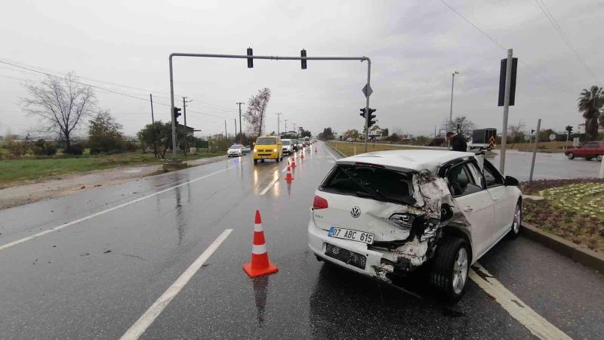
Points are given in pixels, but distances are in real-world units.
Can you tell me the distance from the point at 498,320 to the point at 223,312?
2660mm

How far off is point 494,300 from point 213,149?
45.9 meters

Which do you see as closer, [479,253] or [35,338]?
[35,338]

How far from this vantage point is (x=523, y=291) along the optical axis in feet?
11.0

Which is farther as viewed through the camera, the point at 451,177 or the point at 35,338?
the point at 451,177

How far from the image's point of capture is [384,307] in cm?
304

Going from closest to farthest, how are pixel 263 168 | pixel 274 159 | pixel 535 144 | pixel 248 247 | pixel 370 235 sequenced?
pixel 370 235 < pixel 248 247 < pixel 535 144 < pixel 263 168 < pixel 274 159

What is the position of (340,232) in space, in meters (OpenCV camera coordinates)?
(0.44, 0.71, 3.38)

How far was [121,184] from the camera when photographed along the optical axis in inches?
480

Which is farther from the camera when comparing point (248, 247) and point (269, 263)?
point (248, 247)

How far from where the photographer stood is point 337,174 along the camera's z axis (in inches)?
152

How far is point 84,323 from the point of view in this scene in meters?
2.80

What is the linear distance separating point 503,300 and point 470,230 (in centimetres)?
76

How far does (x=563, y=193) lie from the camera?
8.04m

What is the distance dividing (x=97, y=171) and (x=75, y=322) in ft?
57.1

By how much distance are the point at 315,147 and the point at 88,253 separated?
2330 inches

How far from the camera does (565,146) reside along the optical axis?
43.2 meters

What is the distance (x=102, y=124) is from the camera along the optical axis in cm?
4253

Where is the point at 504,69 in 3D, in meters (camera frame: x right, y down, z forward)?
(5.33, -2.65, 7.80)

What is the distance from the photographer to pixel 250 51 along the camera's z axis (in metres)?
16.4

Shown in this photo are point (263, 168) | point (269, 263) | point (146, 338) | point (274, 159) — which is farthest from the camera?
point (274, 159)

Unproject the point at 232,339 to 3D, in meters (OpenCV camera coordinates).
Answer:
(-0.60, 1.46, 2.56)

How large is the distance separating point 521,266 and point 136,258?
537 centimetres
